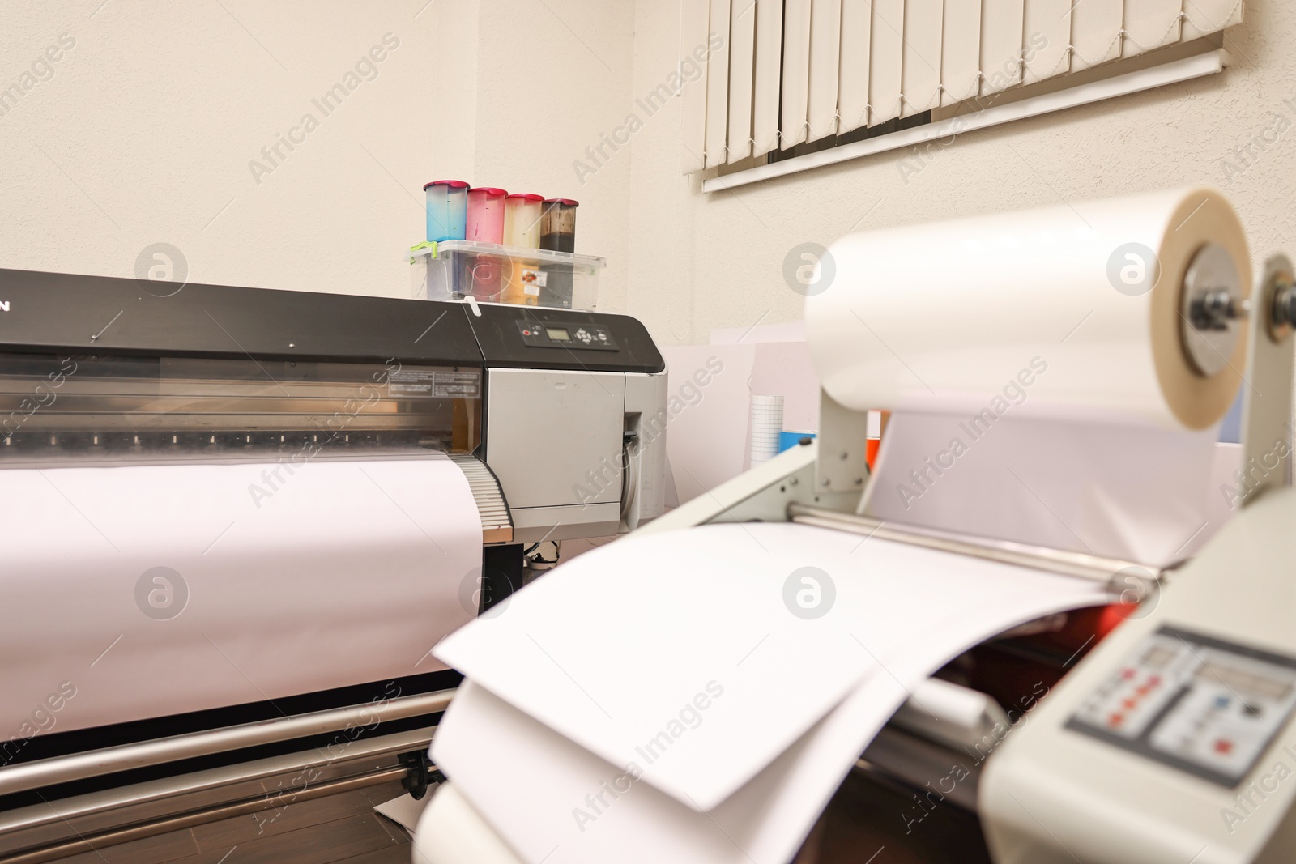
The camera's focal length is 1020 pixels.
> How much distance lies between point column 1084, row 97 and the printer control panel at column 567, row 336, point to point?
0.78 metres
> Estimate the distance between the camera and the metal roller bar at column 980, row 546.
0.94 metres
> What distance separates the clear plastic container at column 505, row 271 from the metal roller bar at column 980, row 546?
1.01 metres
